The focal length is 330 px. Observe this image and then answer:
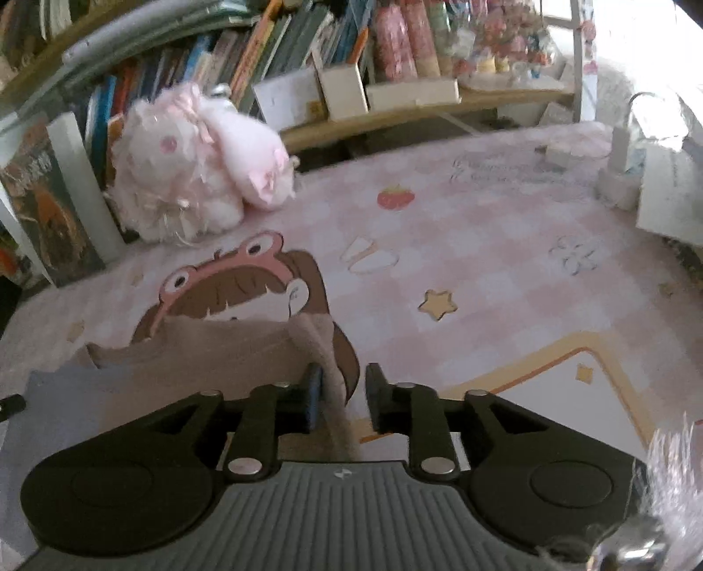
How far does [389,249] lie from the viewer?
0.262 metres

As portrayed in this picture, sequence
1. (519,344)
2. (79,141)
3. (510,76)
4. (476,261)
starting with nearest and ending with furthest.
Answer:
(519,344) → (476,261) → (79,141) → (510,76)

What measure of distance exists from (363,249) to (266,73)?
301 millimetres

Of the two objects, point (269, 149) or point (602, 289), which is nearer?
point (602, 289)

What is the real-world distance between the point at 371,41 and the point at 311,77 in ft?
0.320

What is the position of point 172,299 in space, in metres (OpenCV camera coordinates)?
(-0.164, 0.005, 0.289)

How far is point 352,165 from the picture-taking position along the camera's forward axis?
1.233 feet

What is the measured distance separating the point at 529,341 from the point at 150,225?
1.304 feet

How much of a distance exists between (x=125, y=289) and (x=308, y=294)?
241 millimetres

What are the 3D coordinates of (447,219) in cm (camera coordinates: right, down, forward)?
(9.2, -6.4, 27.0)

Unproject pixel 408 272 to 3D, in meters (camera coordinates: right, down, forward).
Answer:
(0.050, -0.016, 0.241)

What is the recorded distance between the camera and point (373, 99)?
1.217ft

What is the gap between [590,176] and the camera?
0.881 feet

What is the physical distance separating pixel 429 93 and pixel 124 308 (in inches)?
17.78

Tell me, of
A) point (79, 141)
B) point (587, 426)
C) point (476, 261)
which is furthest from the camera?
point (79, 141)

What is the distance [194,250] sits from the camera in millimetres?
336

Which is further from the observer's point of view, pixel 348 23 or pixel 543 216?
pixel 348 23

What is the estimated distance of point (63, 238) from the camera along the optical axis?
337 millimetres

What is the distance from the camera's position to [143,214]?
0.335 meters

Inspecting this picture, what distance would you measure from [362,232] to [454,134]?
22.8 centimetres

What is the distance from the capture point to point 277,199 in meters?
0.330

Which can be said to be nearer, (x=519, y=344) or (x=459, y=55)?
(x=519, y=344)

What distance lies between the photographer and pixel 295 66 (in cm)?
36.2
